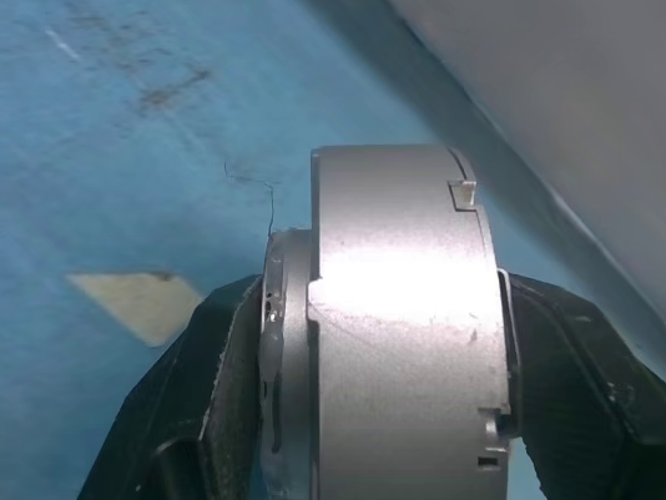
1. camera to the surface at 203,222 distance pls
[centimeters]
About 17.5 centimeters from the camera.
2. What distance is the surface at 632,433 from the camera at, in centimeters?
6.1 centimeters, roughly.
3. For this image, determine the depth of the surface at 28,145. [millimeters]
The camera is 145 millimeters from the surface at 28,145.
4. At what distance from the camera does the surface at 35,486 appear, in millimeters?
Roughly 100 millimeters.
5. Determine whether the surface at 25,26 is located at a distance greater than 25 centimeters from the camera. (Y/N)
N
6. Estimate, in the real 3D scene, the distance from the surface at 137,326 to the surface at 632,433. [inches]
That's roughly 4.7 inches.
